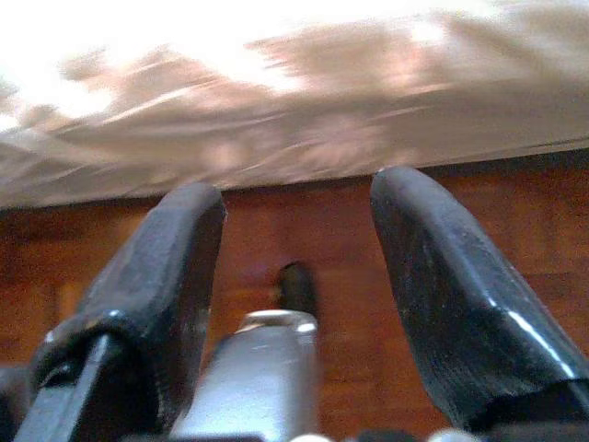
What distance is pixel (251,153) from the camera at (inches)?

Roughly 16.2 inches from the viewpoint.

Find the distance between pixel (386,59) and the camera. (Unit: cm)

29.6 centimetres, roughly.

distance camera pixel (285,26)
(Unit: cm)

Looks like 28.0 centimetres.

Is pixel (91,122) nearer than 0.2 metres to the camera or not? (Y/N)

N

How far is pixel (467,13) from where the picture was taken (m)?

Maybe 0.282 metres.

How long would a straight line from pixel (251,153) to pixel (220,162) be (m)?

About 0.039 metres.

